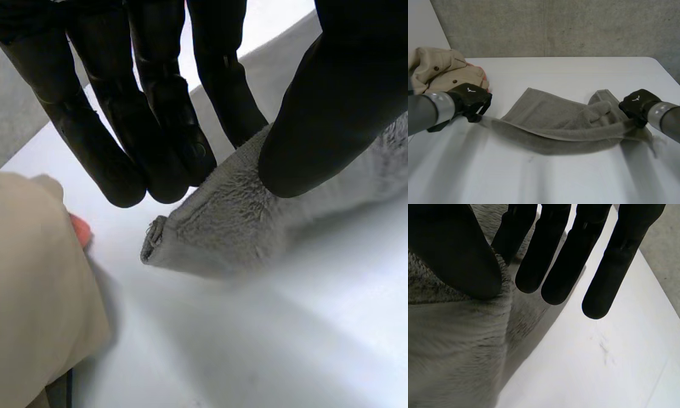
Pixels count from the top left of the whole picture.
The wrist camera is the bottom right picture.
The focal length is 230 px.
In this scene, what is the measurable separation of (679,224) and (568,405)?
1.742ft

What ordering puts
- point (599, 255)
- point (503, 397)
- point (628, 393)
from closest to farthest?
point (503, 397) → point (628, 393) → point (599, 255)

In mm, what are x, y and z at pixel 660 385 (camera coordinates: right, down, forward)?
(210, 143, 422)

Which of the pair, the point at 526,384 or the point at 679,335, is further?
the point at 679,335

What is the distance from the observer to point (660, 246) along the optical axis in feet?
2.012

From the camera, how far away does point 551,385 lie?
0.834 feet

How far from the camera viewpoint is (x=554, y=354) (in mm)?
275

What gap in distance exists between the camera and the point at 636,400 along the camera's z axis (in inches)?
13.85

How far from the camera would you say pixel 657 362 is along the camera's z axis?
44.5 centimetres

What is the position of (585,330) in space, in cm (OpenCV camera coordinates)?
(5.8, 3.6, 33.1)

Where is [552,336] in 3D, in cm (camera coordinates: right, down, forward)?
(1.0, 3.8, 28.4)

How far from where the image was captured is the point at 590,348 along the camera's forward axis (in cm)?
32.3

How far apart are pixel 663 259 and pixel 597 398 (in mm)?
470

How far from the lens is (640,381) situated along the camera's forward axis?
0.378 meters

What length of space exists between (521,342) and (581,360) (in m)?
0.096

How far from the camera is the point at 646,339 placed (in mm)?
447

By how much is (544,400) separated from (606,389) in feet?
0.367

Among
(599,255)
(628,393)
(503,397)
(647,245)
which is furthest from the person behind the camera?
(647,245)

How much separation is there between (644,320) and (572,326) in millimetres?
226

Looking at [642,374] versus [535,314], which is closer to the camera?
[535,314]

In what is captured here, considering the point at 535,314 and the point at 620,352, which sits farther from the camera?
the point at 620,352

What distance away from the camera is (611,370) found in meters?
0.336
